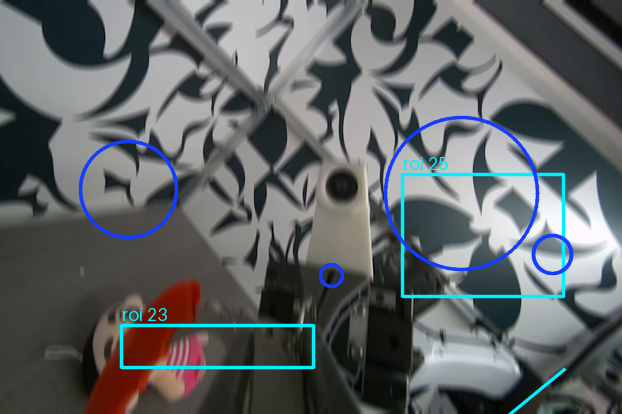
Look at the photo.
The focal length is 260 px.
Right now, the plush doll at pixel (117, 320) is 369 mm from the gripper tips.
